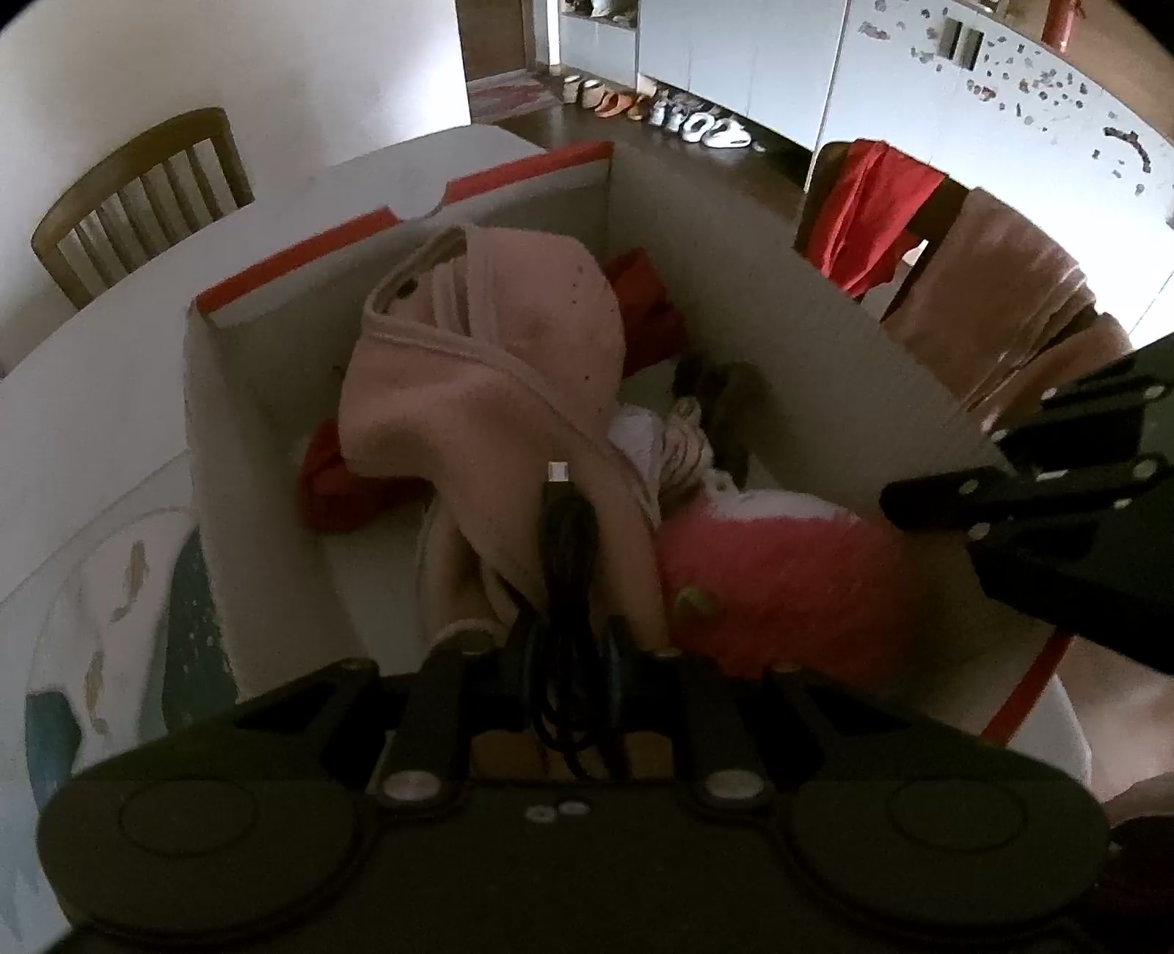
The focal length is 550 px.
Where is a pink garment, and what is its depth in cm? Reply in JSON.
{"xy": [486, 359], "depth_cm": 16.9}
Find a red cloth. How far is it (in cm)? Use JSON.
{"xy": [858, 243], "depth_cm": 46.3}
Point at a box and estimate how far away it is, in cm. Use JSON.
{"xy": [853, 415], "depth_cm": 18.4}
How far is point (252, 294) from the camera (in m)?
0.182
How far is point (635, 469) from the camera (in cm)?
20.2
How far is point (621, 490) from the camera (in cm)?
17.2
